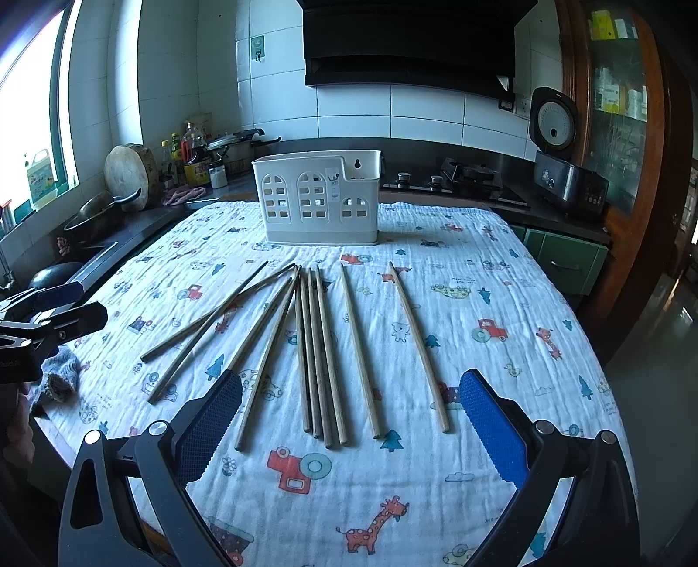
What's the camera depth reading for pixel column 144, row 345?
Around 25.2 cm.
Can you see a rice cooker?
Yes.
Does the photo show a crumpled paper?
No.
